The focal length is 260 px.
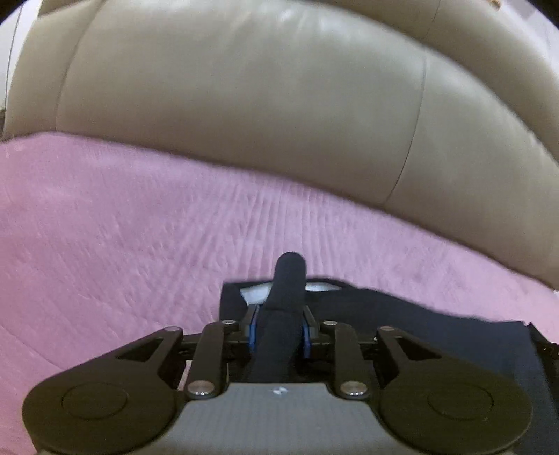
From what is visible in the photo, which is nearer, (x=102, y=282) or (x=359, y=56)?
(x=102, y=282)

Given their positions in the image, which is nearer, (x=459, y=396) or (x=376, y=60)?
(x=459, y=396)

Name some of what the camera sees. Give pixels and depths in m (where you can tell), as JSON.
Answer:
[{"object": "pink quilted cover", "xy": [122, 228], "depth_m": 0.224}, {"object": "dark navy garment", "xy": [437, 326]}, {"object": "padded beige leather headboard", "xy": [245, 88], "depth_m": 0.333}]

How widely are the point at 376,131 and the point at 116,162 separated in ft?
1.32

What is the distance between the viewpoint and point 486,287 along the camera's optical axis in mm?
341

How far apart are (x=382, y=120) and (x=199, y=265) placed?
34.3 cm

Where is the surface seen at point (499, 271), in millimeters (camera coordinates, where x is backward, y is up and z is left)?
(-419, -51, -484)

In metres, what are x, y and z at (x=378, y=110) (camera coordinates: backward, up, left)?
(-0.347, 0.215, -0.157)

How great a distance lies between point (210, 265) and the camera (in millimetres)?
222

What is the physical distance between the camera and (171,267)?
206 mm

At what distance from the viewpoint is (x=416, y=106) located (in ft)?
1.13

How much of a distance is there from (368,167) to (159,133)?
34.0 cm

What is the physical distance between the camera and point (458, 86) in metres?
0.33

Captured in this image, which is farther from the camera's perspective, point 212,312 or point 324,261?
point 324,261

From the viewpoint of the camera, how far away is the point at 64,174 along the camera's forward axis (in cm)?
26.3

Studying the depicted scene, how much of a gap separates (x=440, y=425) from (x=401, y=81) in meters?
0.46

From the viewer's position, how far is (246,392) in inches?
2.34

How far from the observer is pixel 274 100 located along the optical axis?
1.125ft
